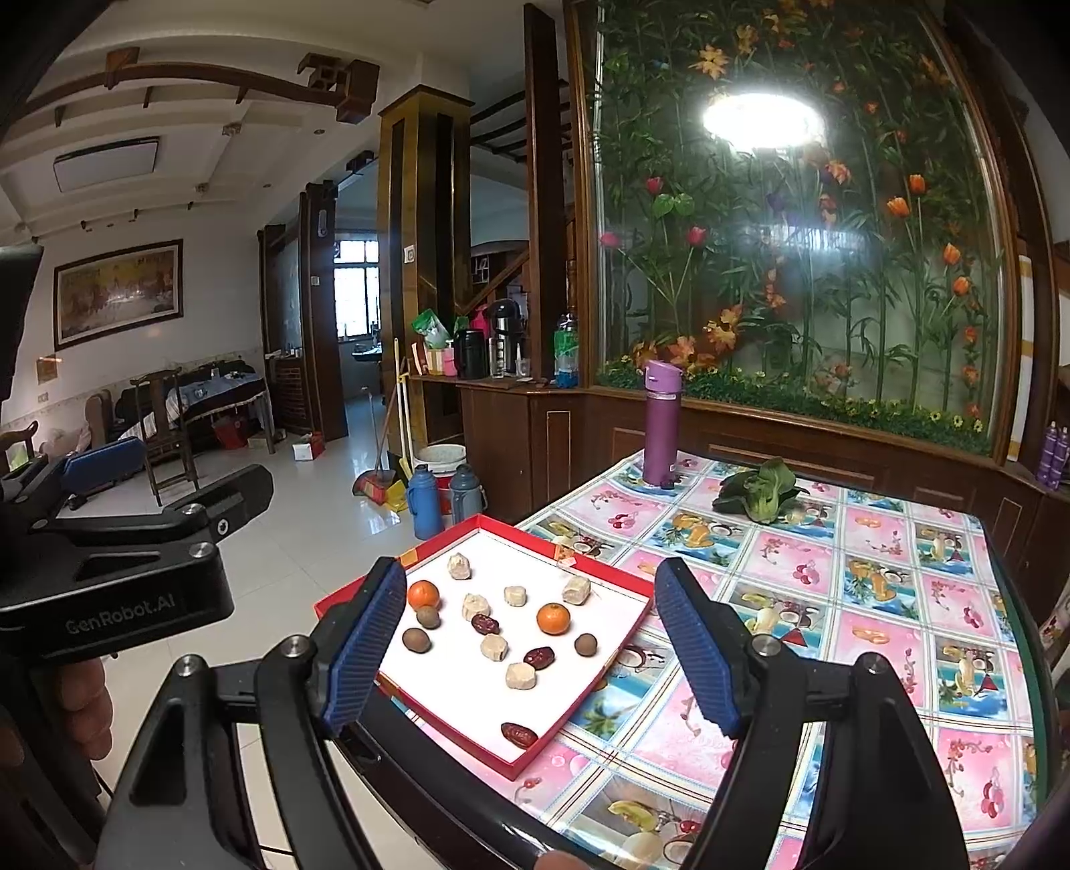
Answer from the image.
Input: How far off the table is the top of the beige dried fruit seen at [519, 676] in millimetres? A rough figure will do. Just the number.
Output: 16
